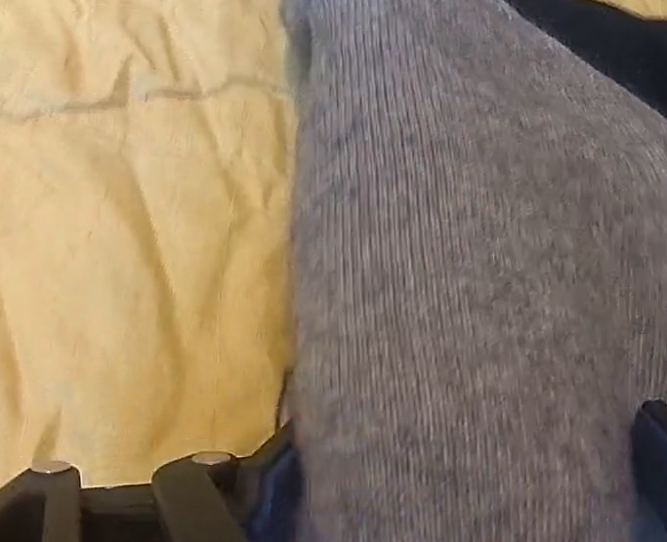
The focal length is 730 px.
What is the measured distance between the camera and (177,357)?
0.539 feet

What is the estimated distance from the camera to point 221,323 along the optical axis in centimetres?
17.2

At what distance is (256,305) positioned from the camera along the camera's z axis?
0.177 meters

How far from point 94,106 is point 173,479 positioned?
129mm

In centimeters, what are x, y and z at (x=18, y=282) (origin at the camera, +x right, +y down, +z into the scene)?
(-7.6, 0.3, 16.3)

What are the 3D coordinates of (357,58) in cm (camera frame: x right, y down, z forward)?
(0.5, -5.2, 17.5)

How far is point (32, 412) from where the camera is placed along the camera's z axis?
0.149 m

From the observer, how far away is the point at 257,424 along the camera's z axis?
16.1cm

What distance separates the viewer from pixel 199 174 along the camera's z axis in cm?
19.2

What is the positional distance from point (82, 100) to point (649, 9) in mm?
256

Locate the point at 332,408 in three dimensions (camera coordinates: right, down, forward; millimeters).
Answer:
(-1, 25, 133)

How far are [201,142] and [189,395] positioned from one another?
0.238 feet

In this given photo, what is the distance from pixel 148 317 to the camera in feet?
0.551

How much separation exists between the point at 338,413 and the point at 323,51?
9.3cm

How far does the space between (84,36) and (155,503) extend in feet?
0.520

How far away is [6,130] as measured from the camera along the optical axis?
18.2cm

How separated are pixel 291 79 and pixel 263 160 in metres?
0.035

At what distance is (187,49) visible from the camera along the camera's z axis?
0.702 feet
